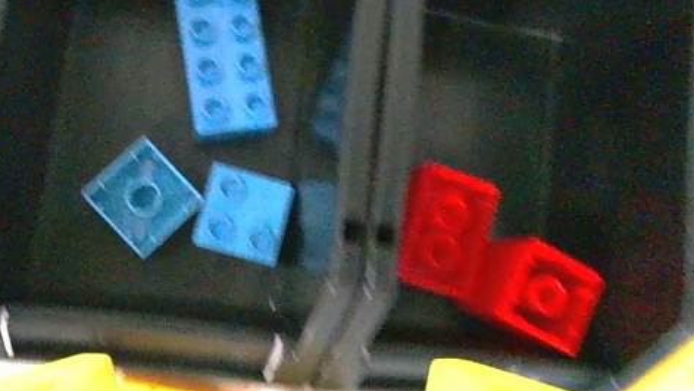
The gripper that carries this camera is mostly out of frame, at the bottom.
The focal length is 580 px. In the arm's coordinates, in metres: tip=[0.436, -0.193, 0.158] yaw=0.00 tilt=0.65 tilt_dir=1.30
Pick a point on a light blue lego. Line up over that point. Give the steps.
Light blue lego: at (140, 193)
Spot straight below the gripper: (213, 328)
Error right in the image ≈ -0.026 m
Error up in the image ≈ 0.048 m
Image right, in the arm's axes = (cos(yaw), sin(yaw)) = (cos(0.00), sin(0.00)) = (1.000, 0.000)
Image up, in the arm's axes = (-sin(yaw), cos(yaw)) = (0.000, 1.000)
Move = error right * image right + error up * image up = -0.026 * (1.000, 0.000) + 0.048 * (0.000, 1.000) = (-0.026, 0.048) m
Target = tip + move = (0.436, -0.193) + (-0.026, 0.048) = (0.410, -0.145) m
Distance to move = sqrt((-0.026)^2 + 0.048^2) = 0.055 m
Lined up to begin with (within 0.02 m)? 0.055 >= 0.02, so no
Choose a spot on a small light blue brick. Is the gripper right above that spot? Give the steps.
Small light blue brick: at (244, 218)
Spot straight below the gripper: (213, 328)
Error right in the image ≈ 0.013 m
Error up in the image ≈ 0.040 m
Image right, in the arm's axes = (cos(yaw), sin(yaw)) = (cos(0.00), sin(0.00)) = (1.000, 0.000)
Image up, in the arm's axes = (-sin(yaw), cos(yaw)) = (0.000, 1.000)
Move = error right * image right + error up * image up = 0.013 * (1.000, 0.000) + 0.040 * (0.000, 1.000) = (0.013, 0.040) m
Target = tip + move = (0.436, -0.193) + (0.013, 0.040) = (0.449, -0.153) m
Distance to move = sqrt(0.013^2 + 0.040^2) = 0.042 m
Lined up (within 0.02 m)? 0.042 >= 0.02, so no
